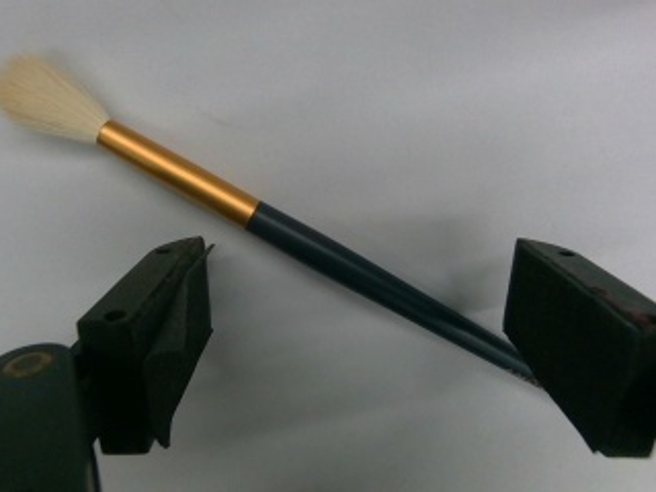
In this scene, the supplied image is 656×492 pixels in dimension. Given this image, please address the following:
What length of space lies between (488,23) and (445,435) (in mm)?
102

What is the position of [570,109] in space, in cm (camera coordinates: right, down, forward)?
(6.0, -3.4, 11.1)

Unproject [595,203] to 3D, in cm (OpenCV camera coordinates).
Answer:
(6.8, -1.1, 11.4)

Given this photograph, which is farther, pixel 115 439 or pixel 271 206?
pixel 271 206

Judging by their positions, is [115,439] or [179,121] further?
[179,121]

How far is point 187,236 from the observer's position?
0.335 ft

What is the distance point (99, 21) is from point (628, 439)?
4.98 inches

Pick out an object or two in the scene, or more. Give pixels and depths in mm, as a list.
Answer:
- brush [333, 255]: 103 mm

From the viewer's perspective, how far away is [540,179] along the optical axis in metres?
0.112

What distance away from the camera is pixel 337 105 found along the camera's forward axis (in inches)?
4.07

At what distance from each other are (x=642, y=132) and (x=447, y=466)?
3.89 inches

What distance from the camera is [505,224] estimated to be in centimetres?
11.2

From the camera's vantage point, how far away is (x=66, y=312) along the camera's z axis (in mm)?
100

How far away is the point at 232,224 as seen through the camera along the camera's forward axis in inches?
4.06

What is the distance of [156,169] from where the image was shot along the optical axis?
0.096 m

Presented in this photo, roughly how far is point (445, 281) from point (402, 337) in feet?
0.057

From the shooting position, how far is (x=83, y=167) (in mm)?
98

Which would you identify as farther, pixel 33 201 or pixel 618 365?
pixel 33 201
